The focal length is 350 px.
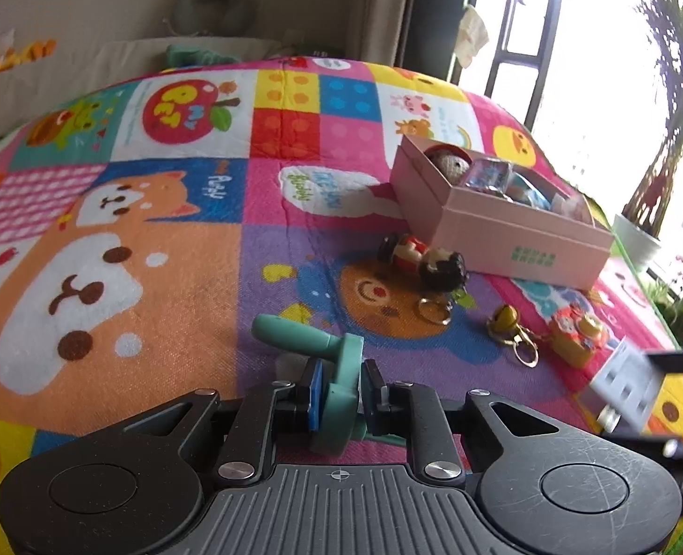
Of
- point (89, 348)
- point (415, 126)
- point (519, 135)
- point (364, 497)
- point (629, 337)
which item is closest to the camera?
point (364, 497)

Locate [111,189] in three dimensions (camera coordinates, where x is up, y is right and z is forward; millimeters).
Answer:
(95, -245, 306)

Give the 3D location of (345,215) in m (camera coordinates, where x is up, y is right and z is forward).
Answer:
(0.058, 0.003, 0.329)

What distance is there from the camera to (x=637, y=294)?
1.111 feet

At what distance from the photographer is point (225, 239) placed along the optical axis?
25.5cm

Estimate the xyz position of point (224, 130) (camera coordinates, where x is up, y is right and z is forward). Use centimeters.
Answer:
(20.4, -16.1, 43.7)

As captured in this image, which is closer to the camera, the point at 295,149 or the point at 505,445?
the point at 505,445

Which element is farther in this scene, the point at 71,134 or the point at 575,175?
the point at 575,175

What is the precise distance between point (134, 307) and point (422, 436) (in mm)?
177

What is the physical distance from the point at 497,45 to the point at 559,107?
0.991 metres

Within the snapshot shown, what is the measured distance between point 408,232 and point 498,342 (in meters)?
0.146

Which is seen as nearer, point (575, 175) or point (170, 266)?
point (170, 266)

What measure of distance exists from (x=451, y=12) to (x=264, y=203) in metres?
1.115

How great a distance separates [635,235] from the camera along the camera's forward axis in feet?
3.763

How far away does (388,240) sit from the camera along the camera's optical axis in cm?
25.3

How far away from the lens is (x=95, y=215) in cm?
25.9

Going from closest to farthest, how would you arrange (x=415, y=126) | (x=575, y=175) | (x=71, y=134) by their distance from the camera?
(x=71, y=134) → (x=415, y=126) → (x=575, y=175)

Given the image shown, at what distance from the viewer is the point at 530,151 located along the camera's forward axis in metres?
0.607

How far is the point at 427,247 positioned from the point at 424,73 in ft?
3.391

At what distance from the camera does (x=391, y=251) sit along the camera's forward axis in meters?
0.252

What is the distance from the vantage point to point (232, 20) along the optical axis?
3.121 feet

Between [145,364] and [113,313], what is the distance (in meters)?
0.046

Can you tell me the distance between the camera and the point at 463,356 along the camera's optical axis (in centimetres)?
19.9
